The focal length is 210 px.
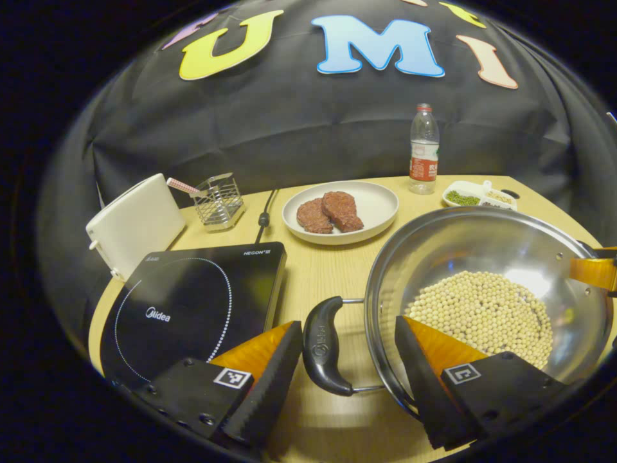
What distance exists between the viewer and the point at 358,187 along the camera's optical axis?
43.1 centimetres

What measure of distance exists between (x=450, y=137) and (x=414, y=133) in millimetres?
193

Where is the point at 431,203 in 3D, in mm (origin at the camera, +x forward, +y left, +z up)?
(360, -247, 67)

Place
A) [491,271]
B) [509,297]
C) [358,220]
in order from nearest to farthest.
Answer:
[509,297] → [491,271] → [358,220]

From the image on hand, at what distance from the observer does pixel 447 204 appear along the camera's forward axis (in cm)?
34.5

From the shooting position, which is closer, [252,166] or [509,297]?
[509,297]

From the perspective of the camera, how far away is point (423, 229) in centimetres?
19.0

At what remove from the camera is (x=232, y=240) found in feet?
1.297

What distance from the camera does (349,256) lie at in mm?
290

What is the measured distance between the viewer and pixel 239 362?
0.086 m

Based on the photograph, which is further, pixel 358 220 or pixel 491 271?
pixel 358 220

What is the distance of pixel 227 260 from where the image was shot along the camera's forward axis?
0.802ft

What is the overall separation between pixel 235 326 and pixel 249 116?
0.541 meters

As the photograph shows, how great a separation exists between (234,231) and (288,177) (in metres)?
0.239

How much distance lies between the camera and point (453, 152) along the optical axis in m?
0.436

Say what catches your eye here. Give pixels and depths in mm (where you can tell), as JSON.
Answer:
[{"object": "black cable", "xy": [265, 215]}, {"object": "black induction cooktop", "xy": [188, 309], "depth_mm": 182}, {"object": "wooden desk", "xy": [330, 269], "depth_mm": 276}]

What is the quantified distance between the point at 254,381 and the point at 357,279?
20.4cm

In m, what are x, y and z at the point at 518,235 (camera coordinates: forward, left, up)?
(0.159, -0.266, -0.004)
